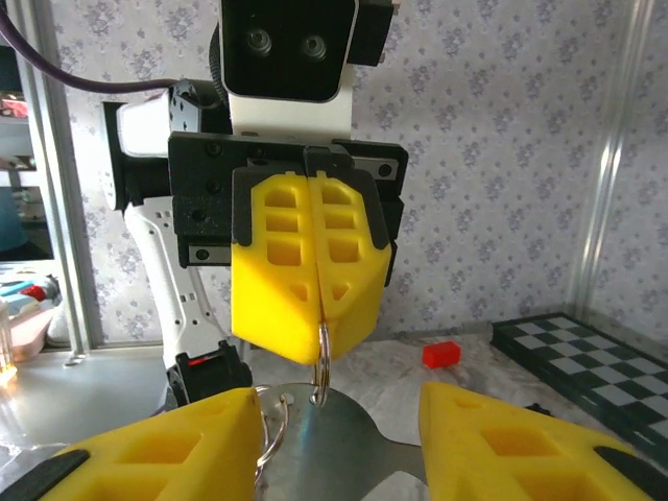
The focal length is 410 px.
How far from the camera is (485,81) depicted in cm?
74.9

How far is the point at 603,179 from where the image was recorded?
826 mm

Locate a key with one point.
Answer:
[332,436]

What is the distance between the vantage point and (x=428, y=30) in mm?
706

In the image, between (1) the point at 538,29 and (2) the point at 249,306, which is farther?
(1) the point at 538,29

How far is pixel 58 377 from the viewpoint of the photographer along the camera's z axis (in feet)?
2.144

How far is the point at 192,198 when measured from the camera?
0.537ft

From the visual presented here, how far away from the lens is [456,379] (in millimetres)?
675

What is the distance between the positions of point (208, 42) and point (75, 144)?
0.273 m

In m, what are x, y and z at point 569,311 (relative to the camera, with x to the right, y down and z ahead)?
(0.535, 0.138, 0.925)

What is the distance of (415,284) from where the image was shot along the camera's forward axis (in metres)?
0.841

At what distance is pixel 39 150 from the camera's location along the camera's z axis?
633 millimetres

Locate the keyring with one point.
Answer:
(321, 361)

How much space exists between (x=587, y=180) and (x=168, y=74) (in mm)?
826

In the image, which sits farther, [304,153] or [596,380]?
[596,380]

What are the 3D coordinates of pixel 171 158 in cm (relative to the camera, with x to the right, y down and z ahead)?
(-6.2, -3.5, 15.4)

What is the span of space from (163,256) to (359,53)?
1.212ft

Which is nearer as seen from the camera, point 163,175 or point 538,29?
point 163,175

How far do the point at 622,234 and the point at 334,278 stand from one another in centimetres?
90.8
